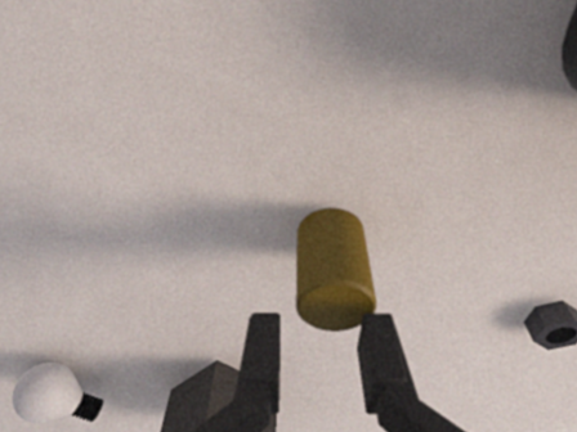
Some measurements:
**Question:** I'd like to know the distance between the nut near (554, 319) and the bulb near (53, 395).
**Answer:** It's about 22.6 centimetres.

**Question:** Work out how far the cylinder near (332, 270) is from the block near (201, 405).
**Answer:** The distance is about 11.7 centimetres.

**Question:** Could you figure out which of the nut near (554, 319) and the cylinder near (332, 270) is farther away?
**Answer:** That's the nut.

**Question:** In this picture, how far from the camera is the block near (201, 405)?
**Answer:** It's about 19.5 centimetres away.

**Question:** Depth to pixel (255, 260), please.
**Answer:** Roughly 16.3 centimetres.

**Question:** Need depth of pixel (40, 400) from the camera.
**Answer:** It's roughly 19.4 centimetres from the lens.

